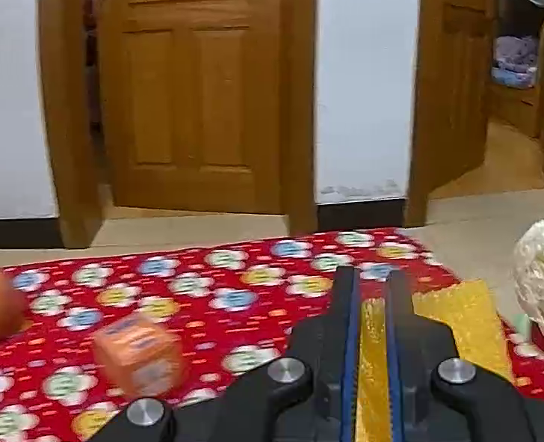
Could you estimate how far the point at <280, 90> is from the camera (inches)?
65.9
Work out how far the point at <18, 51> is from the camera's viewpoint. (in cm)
136.0
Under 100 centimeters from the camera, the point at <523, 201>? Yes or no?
no
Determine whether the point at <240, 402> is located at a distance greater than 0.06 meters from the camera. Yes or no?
yes
